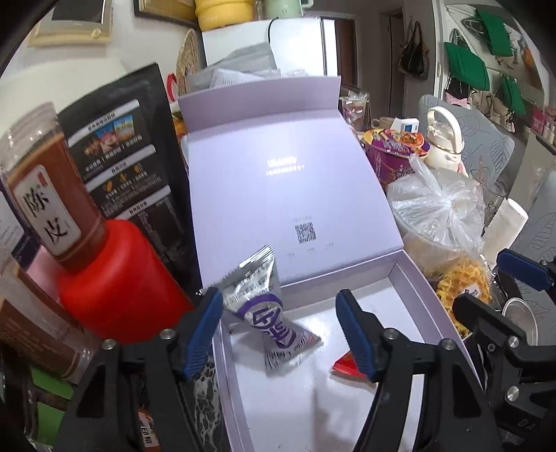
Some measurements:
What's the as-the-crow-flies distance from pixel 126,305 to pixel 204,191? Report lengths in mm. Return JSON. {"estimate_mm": 146}
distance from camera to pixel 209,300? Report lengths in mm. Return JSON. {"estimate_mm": 102}
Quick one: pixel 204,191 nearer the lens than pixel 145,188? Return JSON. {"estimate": false}
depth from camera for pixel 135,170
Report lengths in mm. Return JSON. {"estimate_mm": 173}
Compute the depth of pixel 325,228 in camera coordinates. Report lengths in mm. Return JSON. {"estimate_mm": 214}
